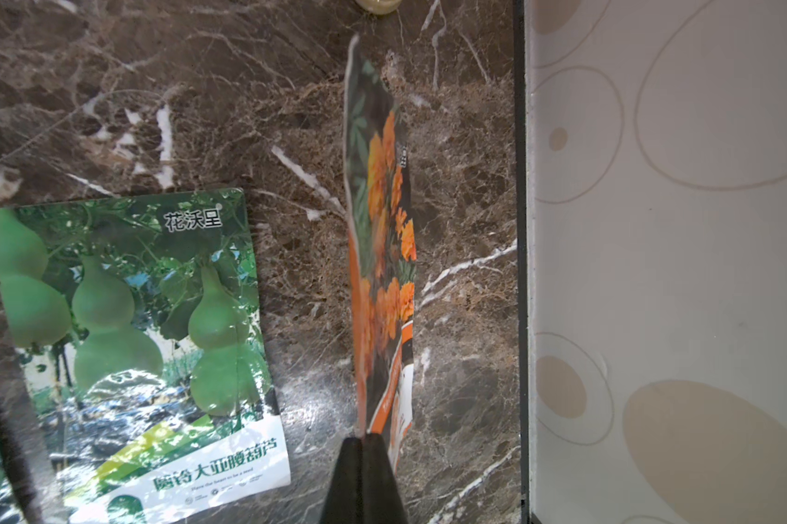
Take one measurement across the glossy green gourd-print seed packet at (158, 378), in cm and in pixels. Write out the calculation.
Real span ≈ 17.4 cm
Endpoints: (109, 198), (195, 513)
Span in the image = √((195 - 109)² + (513 - 198)²) = 327 px
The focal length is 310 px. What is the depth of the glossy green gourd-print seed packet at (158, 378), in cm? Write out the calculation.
Distance from the camera = focal length · real span / span in the image = 310 · 17.4 / 327 = 16.5 cm
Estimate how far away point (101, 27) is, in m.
0.146
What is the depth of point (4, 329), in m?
0.149
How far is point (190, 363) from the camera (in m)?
0.174
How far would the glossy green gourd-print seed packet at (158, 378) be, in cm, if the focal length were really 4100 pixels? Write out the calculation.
Distance from the camera = focal length · real span / span in the image = 4100 · 17.4 / 327 = 218.2 cm
